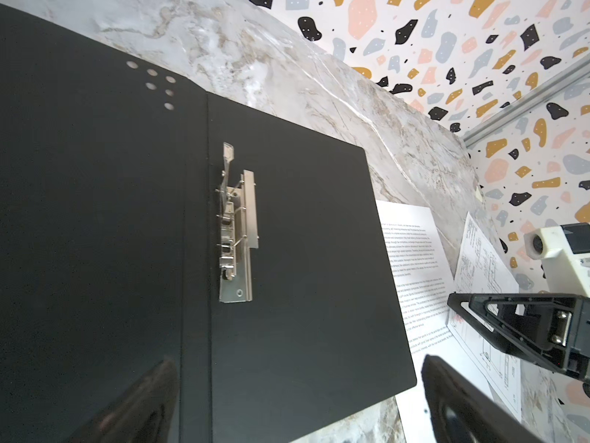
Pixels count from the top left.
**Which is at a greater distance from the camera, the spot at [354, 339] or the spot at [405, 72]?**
The spot at [405, 72].

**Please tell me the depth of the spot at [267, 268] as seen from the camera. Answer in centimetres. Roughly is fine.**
23 centimeters.

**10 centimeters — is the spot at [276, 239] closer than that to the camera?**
No.

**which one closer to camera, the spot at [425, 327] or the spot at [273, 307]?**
The spot at [273, 307].

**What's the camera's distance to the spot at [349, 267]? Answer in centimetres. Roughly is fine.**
28 centimeters.

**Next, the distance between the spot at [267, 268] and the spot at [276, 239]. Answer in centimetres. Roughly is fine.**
3 centimeters.

